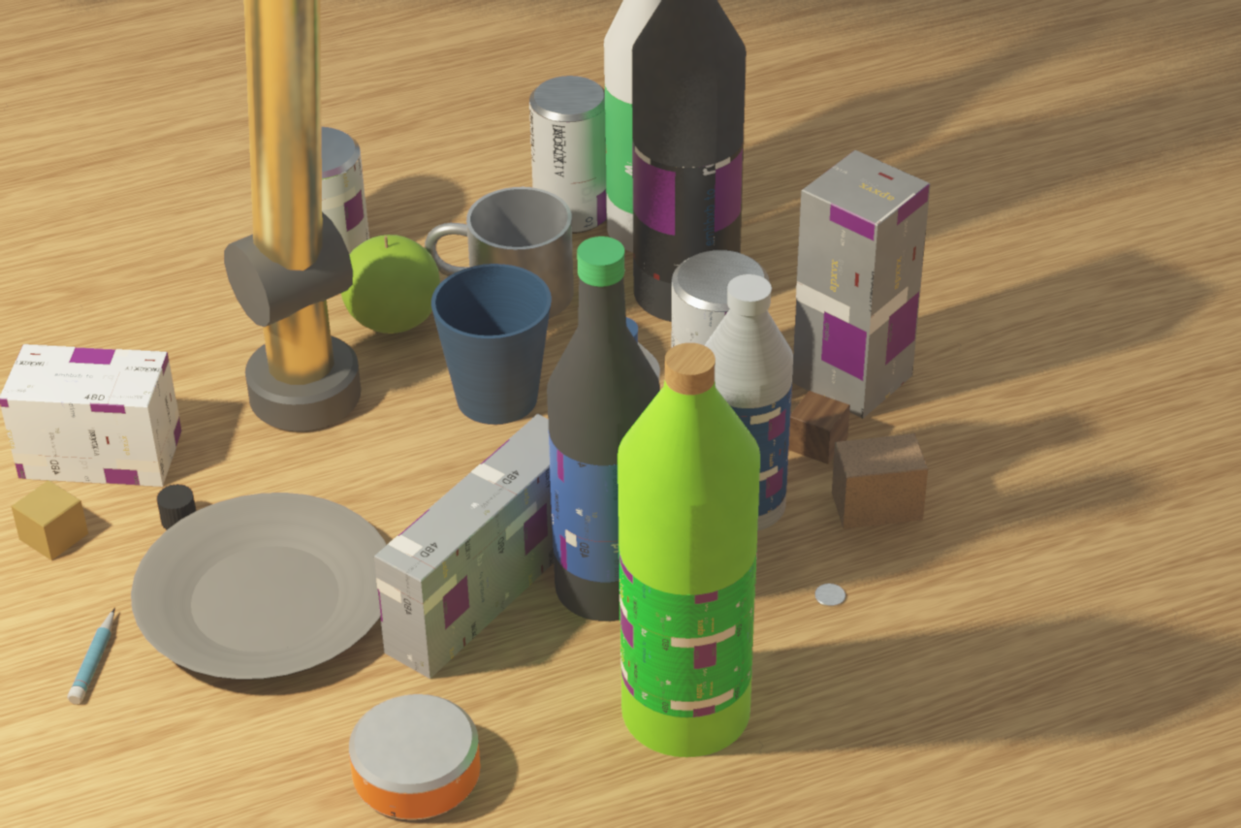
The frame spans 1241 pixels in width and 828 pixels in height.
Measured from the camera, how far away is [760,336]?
1635 millimetres

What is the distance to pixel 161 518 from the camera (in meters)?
1.740

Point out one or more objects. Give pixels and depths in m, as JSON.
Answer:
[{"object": "plate", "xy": [259, 586], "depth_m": 1.695}, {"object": "cup", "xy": [493, 363], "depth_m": 1.776}]

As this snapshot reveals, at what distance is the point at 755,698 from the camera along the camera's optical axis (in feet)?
5.296

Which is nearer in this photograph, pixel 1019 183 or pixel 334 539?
pixel 334 539

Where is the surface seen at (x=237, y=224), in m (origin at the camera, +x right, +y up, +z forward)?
(-0.331, 0.163, 2.030)

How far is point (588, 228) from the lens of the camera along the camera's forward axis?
2010 mm

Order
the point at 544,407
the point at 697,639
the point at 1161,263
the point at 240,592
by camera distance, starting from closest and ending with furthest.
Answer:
the point at 697,639, the point at 240,592, the point at 544,407, the point at 1161,263

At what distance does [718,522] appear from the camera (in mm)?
1437

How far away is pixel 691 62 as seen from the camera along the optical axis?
69.48 inches

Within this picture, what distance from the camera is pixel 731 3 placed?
229.3cm

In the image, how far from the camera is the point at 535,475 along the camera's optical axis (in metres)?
1.643

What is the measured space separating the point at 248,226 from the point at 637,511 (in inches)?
27.78

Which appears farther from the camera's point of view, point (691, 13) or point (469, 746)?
point (691, 13)

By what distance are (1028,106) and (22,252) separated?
0.906 metres

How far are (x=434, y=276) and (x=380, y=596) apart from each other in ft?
1.201

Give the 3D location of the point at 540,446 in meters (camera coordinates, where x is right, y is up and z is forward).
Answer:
(-0.057, -0.023, 1.666)

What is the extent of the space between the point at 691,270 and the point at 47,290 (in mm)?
559
